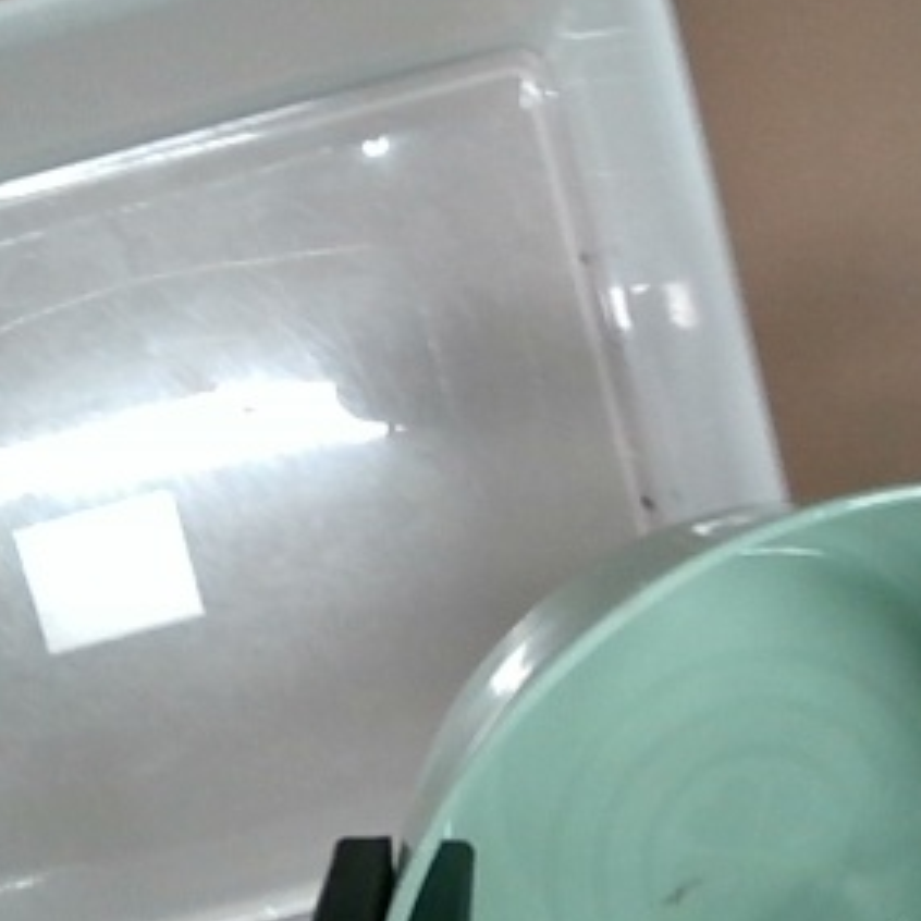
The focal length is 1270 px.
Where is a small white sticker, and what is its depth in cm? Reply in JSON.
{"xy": [109, 569], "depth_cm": 35.5}
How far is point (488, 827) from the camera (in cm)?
18.9
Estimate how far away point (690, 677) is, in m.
0.19
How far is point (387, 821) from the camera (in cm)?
36.2
